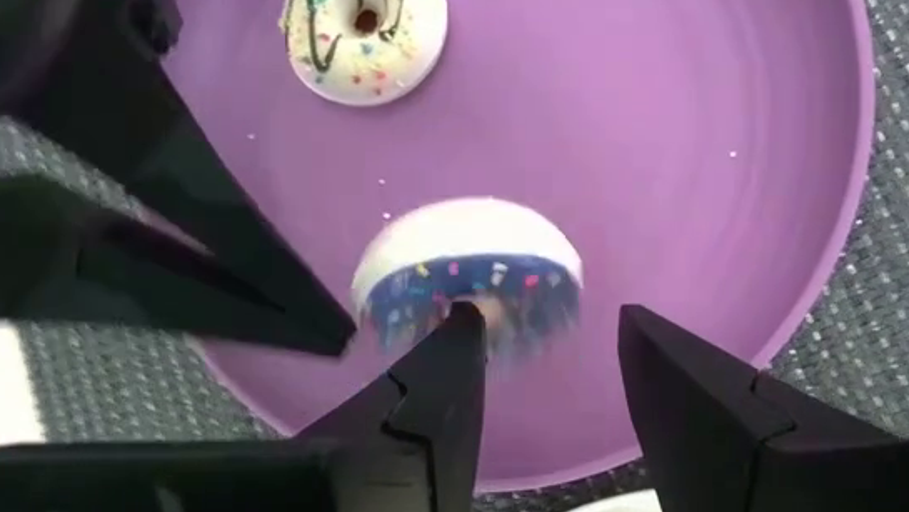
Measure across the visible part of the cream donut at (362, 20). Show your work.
Real size ≈ 4.9 cm
Edge pixels: (281, 20), (446, 20)
Size in the image = 446 − 281 = 165 px
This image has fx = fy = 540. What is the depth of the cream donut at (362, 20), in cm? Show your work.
Depth = focal length × real size / size in the image = 540 × 4.9 / 165 = 16.0 cm
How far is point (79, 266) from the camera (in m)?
0.084
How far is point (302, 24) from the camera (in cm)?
15.3
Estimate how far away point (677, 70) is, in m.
0.145
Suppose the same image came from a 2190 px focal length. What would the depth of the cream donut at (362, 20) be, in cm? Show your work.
Depth = focal length × real size / size in the image = 2190 × 4.9 / 165 = 65.0 cm
